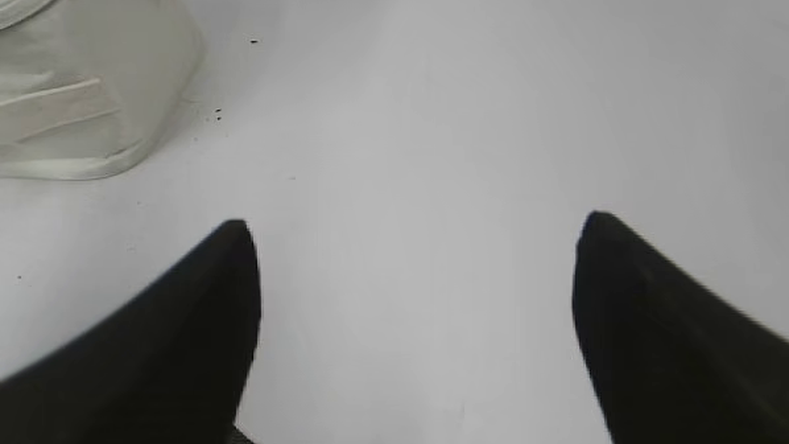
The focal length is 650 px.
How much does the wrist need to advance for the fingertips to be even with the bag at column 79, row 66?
21.0 centimetres

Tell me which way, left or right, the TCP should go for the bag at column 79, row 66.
left

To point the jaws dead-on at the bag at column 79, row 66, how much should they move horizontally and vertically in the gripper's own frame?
16.2 centimetres left and 2.9 centimetres down

